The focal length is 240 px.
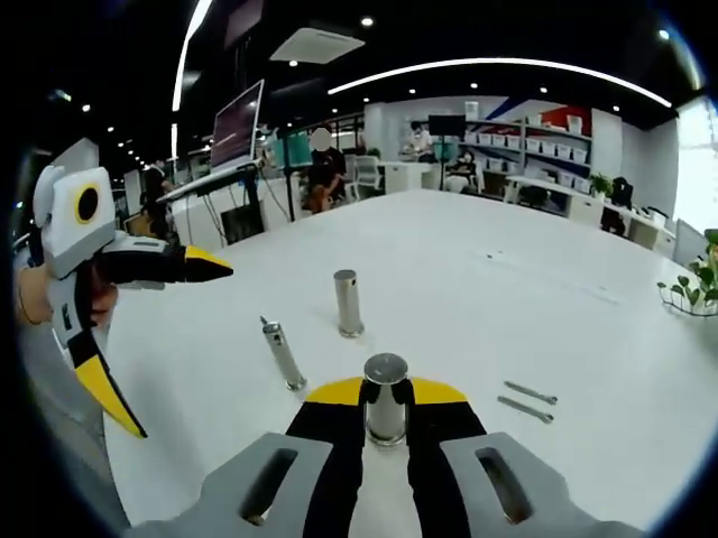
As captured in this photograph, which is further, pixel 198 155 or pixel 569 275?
pixel 198 155

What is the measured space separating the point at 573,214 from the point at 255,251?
9.236 feet

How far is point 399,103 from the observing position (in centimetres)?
482.4

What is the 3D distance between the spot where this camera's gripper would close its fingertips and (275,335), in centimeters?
7.3

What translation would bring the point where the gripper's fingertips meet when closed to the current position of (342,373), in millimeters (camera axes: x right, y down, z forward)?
(-30, 21, 59)

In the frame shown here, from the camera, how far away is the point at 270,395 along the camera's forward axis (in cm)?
16.2

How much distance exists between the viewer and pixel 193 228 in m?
1.482

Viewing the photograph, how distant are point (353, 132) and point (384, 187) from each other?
291.2 centimetres

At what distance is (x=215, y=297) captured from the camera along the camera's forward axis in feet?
0.946

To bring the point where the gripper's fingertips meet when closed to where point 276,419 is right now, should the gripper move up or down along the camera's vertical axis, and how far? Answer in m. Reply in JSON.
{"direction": "down", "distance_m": 0.046}

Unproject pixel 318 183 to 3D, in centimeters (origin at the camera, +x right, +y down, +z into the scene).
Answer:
(-51.7, -84.8, 206.5)

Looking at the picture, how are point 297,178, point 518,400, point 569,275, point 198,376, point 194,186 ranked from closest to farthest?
point 518,400 → point 198,376 → point 569,275 → point 194,186 → point 297,178

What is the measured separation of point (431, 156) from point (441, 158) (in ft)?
1.751

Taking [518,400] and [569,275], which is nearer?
[518,400]

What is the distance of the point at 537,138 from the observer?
332.5cm

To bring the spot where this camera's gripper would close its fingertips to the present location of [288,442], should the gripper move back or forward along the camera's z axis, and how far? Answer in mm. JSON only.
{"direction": "back", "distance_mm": 72}

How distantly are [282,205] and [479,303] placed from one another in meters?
1.980

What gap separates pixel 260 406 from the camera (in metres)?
0.151

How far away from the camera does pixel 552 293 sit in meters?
0.267

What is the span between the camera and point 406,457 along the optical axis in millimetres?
118

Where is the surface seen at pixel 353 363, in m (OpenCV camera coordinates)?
(-0.017, 0.077, 0.195)

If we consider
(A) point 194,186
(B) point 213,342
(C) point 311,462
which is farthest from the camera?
(A) point 194,186

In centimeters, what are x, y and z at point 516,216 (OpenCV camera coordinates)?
(44.4, -17.9, 63.2)

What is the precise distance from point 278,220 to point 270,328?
2.015 metres

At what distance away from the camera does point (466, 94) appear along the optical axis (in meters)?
3.871

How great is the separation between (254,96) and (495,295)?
0.716 meters
